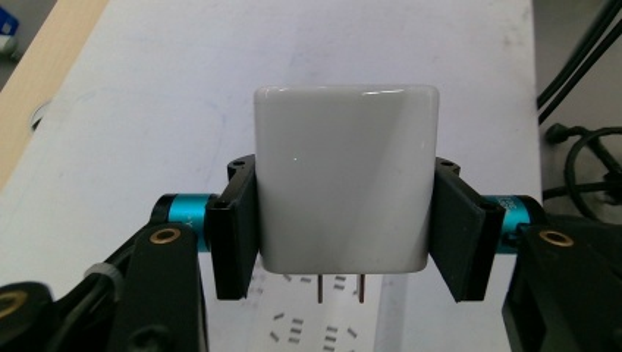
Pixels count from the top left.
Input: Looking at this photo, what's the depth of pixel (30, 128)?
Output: 34.2 centimetres.
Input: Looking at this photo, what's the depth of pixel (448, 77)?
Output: 33.1 centimetres.
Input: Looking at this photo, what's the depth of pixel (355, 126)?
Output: 7.8 centimetres.
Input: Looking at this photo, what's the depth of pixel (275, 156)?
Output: 7.9 centimetres.
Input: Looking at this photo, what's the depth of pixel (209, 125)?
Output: 32.7 centimetres.
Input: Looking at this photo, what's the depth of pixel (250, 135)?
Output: 32.0 centimetres.
